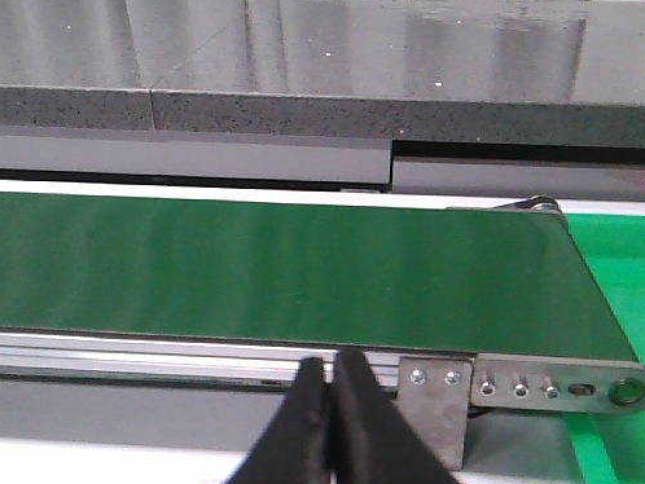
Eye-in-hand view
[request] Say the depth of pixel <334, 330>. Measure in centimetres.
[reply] The depth is 30.6 centimetres.
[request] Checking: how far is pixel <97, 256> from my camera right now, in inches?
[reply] Roughly 14.5 inches from the viewpoint.
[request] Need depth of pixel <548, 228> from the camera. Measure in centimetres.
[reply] I'd say 39.2 centimetres.
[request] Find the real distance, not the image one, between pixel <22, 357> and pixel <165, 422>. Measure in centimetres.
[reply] Close to 8.1 centimetres.
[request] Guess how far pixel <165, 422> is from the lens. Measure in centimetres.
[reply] 35.0 centimetres or so.
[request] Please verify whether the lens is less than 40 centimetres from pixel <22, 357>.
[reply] yes
